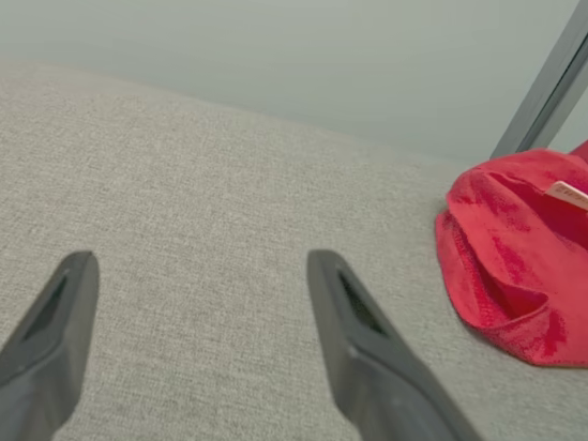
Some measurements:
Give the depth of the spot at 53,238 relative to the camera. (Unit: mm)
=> About 228mm
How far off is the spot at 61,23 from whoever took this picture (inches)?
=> About 25.8in
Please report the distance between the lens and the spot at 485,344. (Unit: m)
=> About 0.248m
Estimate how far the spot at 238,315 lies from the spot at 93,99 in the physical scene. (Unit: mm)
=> About 240mm
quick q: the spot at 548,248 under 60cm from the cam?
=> Yep
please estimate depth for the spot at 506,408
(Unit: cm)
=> About 22.1cm
